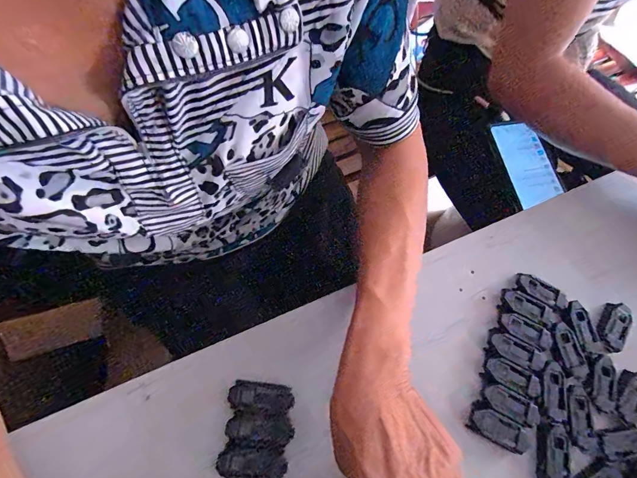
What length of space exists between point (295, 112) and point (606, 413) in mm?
360

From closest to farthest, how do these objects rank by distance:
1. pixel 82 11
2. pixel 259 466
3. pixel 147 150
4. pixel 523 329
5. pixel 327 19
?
1. pixel 82 11
2. pixel 327 19
3. pixel 147 150
4. pixel 259 466
5. pixel 523 329

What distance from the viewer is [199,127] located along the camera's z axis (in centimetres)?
21.9

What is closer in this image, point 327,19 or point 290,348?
point 327,19

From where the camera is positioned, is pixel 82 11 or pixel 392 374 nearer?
pixel 82 11

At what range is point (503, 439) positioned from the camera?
0.870 ft

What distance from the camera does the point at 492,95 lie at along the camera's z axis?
506 millimetres

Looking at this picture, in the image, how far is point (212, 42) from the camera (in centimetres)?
17.3

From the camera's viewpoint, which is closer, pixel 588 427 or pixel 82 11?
pixel 82 11

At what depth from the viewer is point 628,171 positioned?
0.359 m

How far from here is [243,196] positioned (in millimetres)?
287

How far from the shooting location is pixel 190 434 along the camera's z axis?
28.2 centimetres

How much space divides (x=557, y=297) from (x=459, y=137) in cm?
35.4

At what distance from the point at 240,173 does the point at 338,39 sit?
110 millimetres

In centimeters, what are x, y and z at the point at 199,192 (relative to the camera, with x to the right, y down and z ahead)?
(-8.6, -3.4, 25.5)

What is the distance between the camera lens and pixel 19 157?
19.6cm

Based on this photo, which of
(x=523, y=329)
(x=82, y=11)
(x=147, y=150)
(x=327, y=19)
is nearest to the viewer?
(x=82, y=11)

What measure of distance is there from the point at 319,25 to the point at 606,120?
344mm

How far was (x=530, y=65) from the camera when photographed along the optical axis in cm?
42.7

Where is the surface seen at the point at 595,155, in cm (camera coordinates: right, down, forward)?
(33.0, -10.0, 37.7)

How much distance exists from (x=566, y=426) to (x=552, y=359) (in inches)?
2.07

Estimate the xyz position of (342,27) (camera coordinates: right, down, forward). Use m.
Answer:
(0.015, -0.128, 0.204)

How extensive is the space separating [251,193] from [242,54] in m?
0.123
